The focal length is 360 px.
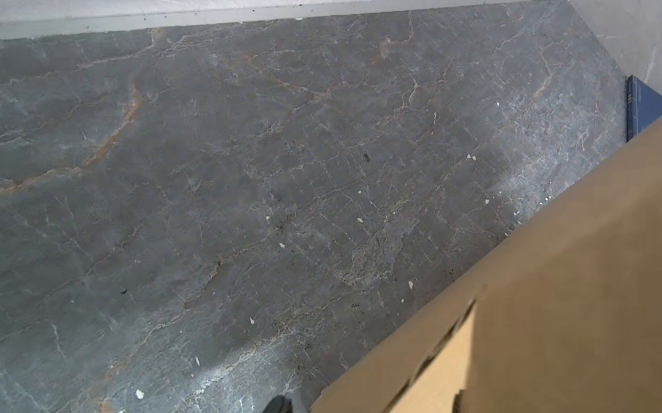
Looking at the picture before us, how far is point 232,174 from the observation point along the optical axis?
0.992 feet

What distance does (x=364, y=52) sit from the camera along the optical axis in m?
0.409

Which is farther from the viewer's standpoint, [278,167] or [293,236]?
[278,167]

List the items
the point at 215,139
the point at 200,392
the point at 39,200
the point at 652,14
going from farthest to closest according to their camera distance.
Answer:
the point at 652,14 > the point at 215,139 > the point at 39,200 > the point at 200,392

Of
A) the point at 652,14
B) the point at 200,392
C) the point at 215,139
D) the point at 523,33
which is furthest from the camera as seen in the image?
the point at 652,14

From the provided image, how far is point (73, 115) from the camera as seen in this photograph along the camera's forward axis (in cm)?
28.9

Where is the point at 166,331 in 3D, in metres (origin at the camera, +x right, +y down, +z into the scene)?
(-0.105, 0.076, 0.244)

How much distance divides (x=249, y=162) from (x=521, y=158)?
32.1 centimetres

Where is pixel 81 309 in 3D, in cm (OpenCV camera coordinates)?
(-15.1, 6.0, 23.8)

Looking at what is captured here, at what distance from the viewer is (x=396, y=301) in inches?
11.58

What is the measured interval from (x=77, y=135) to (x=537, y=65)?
0.570 metres

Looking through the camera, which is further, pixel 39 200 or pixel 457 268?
pixel 457 268

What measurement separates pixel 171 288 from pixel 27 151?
0.428ft

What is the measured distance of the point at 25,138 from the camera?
0.273 meters

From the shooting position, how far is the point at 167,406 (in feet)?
0.746

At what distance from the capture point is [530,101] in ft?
1.547

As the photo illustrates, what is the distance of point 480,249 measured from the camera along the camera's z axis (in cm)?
34.1

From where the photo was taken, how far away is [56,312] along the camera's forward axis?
0.769 feet

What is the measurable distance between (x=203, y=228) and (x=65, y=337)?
97 millimetres

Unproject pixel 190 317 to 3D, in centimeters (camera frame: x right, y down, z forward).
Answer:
(-9.2, 7.0, 25.1)

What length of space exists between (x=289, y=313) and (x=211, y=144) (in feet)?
0.474

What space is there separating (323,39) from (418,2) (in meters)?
0.181

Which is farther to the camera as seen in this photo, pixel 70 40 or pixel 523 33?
pixel 523 33
